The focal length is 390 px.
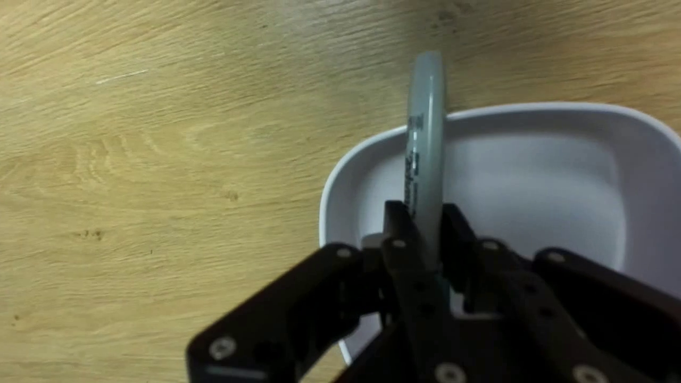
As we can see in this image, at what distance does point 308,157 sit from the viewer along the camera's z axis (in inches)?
10.35

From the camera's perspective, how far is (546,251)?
4.86 inches

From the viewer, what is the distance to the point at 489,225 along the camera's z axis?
25.0cm

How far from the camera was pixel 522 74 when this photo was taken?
8.85 inches

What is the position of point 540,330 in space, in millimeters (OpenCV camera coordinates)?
(41, 29, 82)

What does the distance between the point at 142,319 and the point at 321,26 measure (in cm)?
27.6

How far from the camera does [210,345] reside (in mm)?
83

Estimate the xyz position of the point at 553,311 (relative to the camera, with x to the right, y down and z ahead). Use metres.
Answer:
(0.048, 0.027, 0.089)

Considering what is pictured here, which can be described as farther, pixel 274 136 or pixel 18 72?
pixel 18 72

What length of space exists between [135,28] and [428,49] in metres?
0.19

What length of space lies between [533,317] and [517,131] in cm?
16.5

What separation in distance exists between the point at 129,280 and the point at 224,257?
9.1 cm

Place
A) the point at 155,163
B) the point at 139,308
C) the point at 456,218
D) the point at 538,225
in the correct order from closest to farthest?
the point at 456,218, the point at 538,225, the point at 155,163, the point at 139,308

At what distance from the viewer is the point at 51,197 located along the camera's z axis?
313 millimetres

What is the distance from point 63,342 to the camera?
13.93 inches

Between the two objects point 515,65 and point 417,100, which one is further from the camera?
point 515,65

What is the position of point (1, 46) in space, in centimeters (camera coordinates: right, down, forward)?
(-24.9, -10.7, 28.5)

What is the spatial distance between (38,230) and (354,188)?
0.28 meters

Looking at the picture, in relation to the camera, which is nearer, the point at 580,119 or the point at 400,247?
the point at 400,247

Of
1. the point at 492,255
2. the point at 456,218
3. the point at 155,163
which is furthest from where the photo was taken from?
the point at 155,163

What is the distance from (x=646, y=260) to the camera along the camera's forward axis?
8.77 inches

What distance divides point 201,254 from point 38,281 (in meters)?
0.16

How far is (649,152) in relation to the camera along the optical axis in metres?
0.21
